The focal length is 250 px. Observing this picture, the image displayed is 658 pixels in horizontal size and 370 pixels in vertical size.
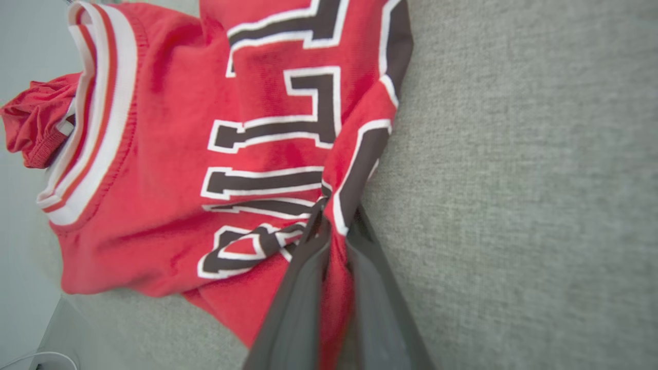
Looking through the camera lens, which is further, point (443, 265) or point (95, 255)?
point (95, 255)

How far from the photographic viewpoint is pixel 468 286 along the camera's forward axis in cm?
7.2

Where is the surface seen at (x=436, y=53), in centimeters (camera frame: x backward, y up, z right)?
(-9.9, 5.2, 4.2)

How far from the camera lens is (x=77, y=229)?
5.53 inches

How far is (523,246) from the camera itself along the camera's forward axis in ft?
0.224

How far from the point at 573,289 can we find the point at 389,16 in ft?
0.315

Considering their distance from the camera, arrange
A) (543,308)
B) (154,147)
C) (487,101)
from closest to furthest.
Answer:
(543,308)
(487,101)
(154,147)

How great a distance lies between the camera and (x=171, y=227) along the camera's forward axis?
11.5 cm

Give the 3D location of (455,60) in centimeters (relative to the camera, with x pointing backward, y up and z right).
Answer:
(-9.4, 4.6, 4.7)

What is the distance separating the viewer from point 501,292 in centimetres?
6.8

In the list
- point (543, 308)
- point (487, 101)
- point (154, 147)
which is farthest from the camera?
point (154, 147)

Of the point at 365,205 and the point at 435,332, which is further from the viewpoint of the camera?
the point at 365,205

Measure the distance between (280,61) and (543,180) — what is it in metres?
0.090

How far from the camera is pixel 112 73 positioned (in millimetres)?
124

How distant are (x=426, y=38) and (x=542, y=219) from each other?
0.080 metres

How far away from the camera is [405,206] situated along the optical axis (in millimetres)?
86

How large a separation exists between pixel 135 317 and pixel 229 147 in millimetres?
126

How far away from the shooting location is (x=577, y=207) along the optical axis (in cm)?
6.5

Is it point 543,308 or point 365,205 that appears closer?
point 543,308

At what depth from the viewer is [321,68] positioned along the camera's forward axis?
8.7 centimetres

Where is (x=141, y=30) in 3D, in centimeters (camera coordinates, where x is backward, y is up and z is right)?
(-12.6, 7.9, -9.7)

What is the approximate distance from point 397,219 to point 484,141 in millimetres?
37

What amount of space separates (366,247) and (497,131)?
0.055 metres
